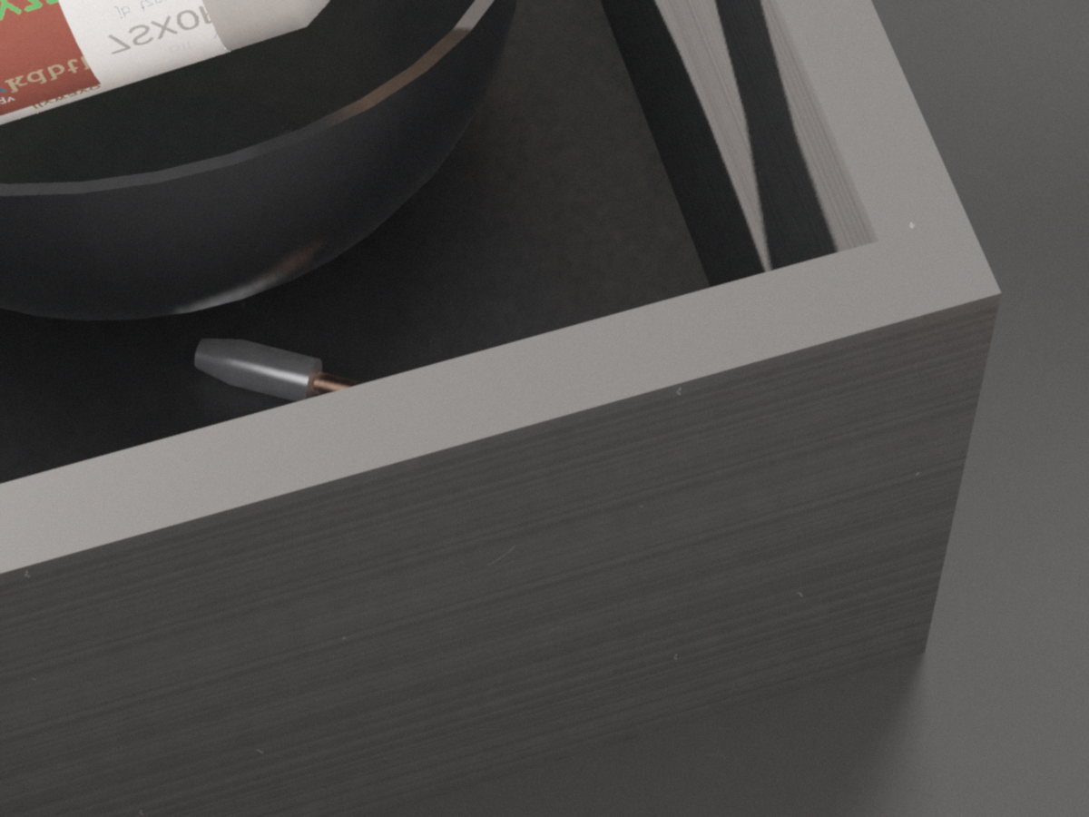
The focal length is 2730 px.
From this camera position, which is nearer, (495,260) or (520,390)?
(520,390)

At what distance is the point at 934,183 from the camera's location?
0.373m

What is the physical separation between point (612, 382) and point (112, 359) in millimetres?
165

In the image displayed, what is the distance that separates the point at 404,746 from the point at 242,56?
0.155 m

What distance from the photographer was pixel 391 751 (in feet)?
1.437

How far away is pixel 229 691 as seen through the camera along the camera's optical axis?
1.314 ft

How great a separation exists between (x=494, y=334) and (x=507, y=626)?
101mm

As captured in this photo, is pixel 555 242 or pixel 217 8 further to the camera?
pixel 555 242

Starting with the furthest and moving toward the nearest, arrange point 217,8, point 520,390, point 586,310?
1. point 586,310
2. point 217,8
3. point 520,390

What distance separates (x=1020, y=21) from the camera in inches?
20.95

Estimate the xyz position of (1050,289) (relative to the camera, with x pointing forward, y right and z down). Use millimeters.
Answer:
(503, 93, -22)

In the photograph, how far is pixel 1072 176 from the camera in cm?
51.5

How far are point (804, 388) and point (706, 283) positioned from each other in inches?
5.25

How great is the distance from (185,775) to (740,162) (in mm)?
132

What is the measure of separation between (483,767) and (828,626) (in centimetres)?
6.2

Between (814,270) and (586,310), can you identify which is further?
(586,310)

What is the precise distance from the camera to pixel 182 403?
1.624 ft

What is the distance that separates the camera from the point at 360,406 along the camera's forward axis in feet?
1.180

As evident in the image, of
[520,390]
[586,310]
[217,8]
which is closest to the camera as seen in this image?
[520,390]

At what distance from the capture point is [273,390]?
49.0 centimetres

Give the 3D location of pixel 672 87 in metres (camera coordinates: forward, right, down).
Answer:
(0.485, 0.023, -0.057)

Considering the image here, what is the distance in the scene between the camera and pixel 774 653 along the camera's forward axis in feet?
1.475

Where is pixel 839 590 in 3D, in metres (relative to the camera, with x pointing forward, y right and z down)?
(0.435, 0.047, 0.029)
